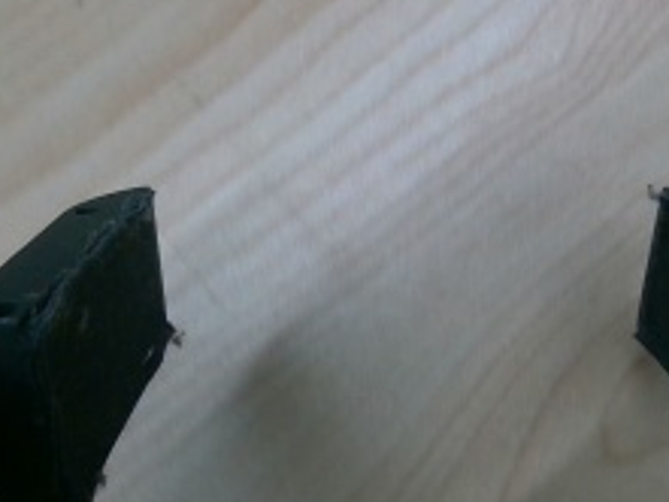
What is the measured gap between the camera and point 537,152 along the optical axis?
0.122 m

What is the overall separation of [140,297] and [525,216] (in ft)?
0.223

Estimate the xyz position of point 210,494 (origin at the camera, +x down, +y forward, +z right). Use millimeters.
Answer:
(42, 113, -21)

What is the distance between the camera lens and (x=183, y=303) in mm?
126

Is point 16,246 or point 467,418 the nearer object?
point 467,418

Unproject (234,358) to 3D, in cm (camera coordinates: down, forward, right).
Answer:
(2.0, 12.0, -1.8)

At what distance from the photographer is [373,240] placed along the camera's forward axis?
0.402 feet

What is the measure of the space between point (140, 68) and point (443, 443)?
0.339 ft

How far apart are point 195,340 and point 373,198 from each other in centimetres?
4.3

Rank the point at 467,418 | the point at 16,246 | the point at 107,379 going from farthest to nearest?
the point at 16,246 → the point at 467,418 → the point at 107,379

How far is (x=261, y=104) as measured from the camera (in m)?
0.138

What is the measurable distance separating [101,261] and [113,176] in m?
0.061

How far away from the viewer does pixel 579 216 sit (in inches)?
4.57

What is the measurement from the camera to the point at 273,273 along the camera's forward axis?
124mm

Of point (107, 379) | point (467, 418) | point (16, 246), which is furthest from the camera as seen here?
point (16, 246)

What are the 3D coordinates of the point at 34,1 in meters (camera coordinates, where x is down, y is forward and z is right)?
(-0.062, 0.162, -0.074)

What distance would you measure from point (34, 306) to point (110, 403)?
20 millimetres

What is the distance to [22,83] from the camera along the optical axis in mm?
153

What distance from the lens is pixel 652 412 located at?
0.104 metres

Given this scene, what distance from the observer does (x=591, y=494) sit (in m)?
0.101

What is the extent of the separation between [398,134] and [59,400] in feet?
0.267

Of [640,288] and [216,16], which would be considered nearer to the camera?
[640,288]
